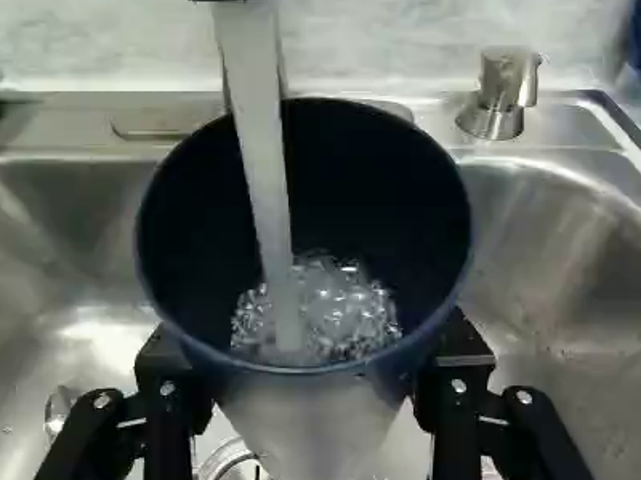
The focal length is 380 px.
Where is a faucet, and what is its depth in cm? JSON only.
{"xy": [492, 117], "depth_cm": 30.4}
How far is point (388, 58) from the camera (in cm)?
36.5
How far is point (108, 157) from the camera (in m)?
0.32
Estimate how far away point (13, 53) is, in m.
0.38
